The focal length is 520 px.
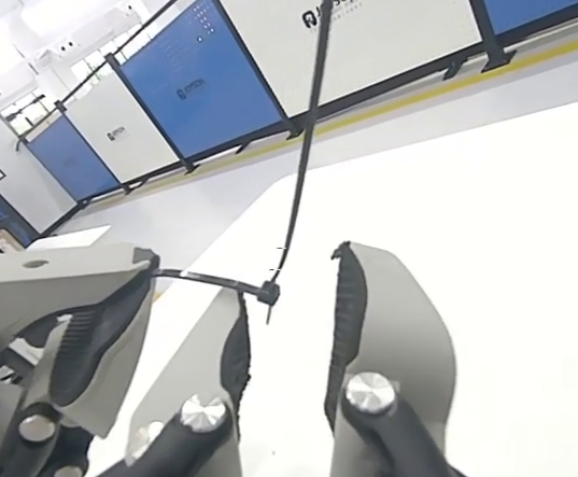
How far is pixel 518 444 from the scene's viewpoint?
0.706ft

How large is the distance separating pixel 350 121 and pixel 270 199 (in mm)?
2201

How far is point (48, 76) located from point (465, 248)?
6.07m

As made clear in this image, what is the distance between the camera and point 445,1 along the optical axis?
7.513 feet

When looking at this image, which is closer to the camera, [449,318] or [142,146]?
[449,318]

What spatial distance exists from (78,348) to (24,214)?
17.448 ft

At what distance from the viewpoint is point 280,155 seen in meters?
2.98

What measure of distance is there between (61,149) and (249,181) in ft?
8.60

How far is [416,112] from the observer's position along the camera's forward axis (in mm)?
2344

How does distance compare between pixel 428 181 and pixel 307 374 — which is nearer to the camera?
pixel 307 374

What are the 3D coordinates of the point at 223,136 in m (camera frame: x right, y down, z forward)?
(-0.431, -0.712, 3.589)

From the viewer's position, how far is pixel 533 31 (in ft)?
7.13

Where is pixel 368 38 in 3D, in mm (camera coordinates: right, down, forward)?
(431, -1005, 2605)

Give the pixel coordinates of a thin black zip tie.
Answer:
(321, 64)

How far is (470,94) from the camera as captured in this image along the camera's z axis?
216.3 centimetres

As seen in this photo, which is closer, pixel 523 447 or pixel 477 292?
pixel 523 447

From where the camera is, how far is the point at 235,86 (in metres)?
3.23

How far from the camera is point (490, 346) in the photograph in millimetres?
270
